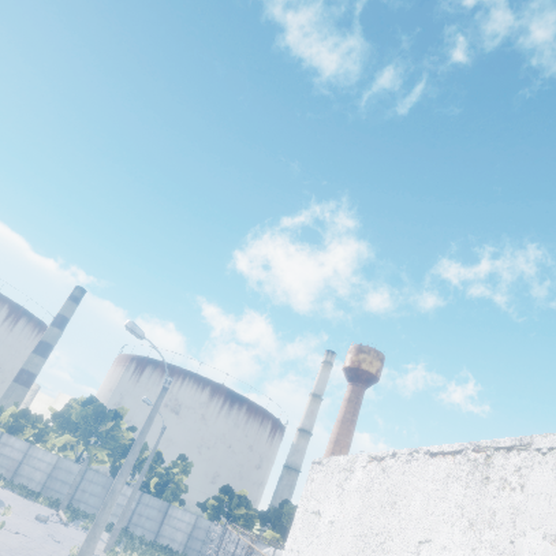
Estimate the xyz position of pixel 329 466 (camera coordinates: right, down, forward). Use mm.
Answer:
(1441, 5416, 12059)

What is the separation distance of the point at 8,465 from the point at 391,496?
139ft

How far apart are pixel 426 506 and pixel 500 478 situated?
1.69 metres

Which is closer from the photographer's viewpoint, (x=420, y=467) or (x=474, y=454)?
(x=474, y=454)

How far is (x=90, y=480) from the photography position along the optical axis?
38.9m

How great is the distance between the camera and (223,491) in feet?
146

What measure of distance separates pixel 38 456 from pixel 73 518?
9131 millimetres

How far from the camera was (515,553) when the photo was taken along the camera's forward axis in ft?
17.0

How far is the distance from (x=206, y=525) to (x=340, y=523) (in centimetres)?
3631

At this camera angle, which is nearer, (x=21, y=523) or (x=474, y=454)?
(x=474, y=454)

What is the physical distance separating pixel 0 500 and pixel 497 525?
3466 centimetres

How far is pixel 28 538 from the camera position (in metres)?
22.1

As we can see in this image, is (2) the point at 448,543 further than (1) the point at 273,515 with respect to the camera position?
No

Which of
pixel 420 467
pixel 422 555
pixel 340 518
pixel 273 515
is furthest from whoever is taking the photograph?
pixel 273 515

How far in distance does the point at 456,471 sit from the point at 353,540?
3.39m

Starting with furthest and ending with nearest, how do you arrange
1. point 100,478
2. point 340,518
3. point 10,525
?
point 100,478, point 10,525, point 340,518

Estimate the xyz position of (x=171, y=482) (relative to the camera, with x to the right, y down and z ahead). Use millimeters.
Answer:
(-11679, 22476, 44834)

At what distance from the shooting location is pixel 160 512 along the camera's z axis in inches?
1548

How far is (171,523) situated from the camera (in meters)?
39.1

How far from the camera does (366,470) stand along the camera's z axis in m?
9.83

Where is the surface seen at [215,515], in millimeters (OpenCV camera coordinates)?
(-6624, 24933, 42896)

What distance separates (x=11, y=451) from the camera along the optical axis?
38296 millimetres

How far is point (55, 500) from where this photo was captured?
3622 cm
